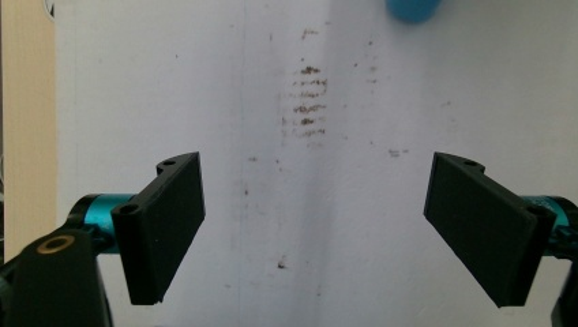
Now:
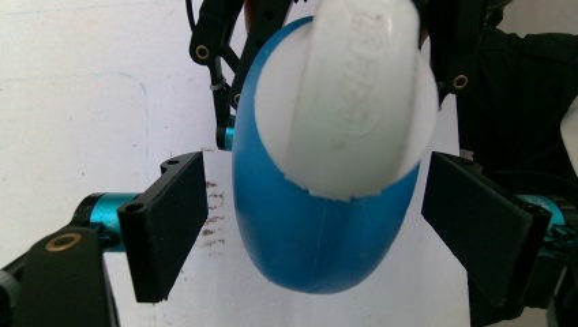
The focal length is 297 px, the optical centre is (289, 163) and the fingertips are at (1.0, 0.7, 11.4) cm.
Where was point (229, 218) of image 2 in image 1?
[332, 107]
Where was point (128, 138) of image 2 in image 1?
[226, 18]
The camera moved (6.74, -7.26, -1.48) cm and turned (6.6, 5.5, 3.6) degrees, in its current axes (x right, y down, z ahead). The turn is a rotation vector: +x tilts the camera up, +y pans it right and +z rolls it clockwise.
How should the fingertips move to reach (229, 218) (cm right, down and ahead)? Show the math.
In image 1: (332, 107)
Lens distortion: small
Corrected for the turn = (332, 107) rotated by (-6.6, -5.5, -3.6) degrees = (300, 141)
Disparity in y = 141 − 218 = -77 px
Pixels from centre = 141 − 163 = -22 px
Depth = (focal length × move down − pixels from centre × move ahead) ÷ disparity = (297 × (-7.26) − (-22) × (-1.48)) ÷ (-77) = (-2156.22 − 32.56) ÷ (-77) = -2188.78 ÷ (-77) = 28.4 cm
Right of the camera = (x − centre x) × depth ÷ focal length = (229 − 289) × 28.4 ÷ 297 = -5.7 cm
Down from the camera = (y − centre y) × depth ÷ focal length = (218 − 163) × 28.4 ÷ 297 = 5.3 cm
Offset = (right, down, depth) − fingertips = (-5.7, 5.3, 28.4) − (1.0, 0.7, 11.4) = (-6.7, 4.6, 17.0) cm
If I closed now, would that point be between the fingertips? no
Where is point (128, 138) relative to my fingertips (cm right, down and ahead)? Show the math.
In image 1: (226, 18)
Lens distortion: small
Corrected for the turn = (226, 18) rotated by (-6.6, -5.5, -3.6) degrees = (191, 60)
Disparity in y = 60 − 138 = -78 px
Pixels from centre = 60 − 163 = -103 px
Depth = (focal length × move down − pixels from centre × move ahead) ÷ disparity = (297 × (-7.26) − (-103) × (-1.48)) ÷ (-78) = (-2156.22 − 152.44) ÷ (-78) = -2308.66 ÷ (-78) = 29.6 cm
Right of the camera = (x − centre x) × depth ÷ focal length = (128 − 289) × 29.6 ÷ 297 = -16.0 cm
Down from the camera = (y − centre y) × depth ÷ focal length = (138 − 163) × 29.6 ÷ 297 = -2.5 cm
Offset = (right, down, depth) − fingertips = (-16.0, -2.5, 29.6) − (1.0, 0.7, 11.4) = (-17.0, -3.2, 18.2) cm
If I closed now, would that point be between the fingertips? no
